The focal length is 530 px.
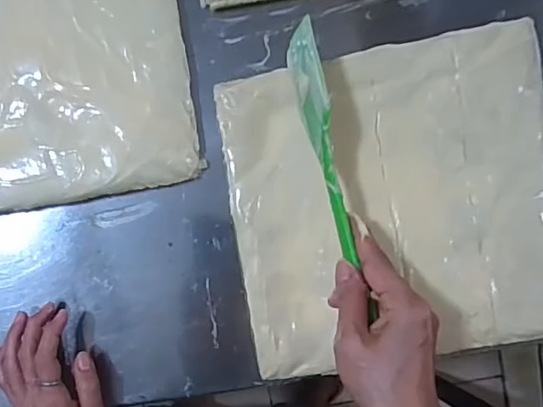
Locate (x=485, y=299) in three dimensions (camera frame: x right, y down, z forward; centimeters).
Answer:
(16.7, 8.1, 46.5)

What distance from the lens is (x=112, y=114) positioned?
0.435m

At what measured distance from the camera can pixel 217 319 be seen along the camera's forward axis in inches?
17.92

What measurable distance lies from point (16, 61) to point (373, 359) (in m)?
0.367

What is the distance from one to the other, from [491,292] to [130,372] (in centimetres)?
30.7

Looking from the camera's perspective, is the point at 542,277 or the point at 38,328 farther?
the point at 542,277

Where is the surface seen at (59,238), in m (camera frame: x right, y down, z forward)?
(-0.191, 0.031, 0.446)

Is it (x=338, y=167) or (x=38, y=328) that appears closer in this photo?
(x=38, y=328)

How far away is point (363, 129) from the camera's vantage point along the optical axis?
0.466m

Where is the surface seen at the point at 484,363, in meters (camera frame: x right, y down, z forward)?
(0.460, 0.368, 1.266)

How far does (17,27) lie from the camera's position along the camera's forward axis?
0.430 m

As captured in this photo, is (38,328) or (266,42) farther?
(266,42)

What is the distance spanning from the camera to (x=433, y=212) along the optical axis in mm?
466

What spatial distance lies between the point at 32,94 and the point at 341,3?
0.271 m

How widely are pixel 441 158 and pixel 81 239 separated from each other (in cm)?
30.8

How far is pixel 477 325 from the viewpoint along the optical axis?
463 mm

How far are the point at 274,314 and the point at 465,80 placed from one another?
0.776 feet

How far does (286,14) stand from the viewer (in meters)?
0.482

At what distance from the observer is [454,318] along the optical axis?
46.1 centimetres

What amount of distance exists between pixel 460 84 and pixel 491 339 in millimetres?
205

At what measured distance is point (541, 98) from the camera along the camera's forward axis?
0.476 metres
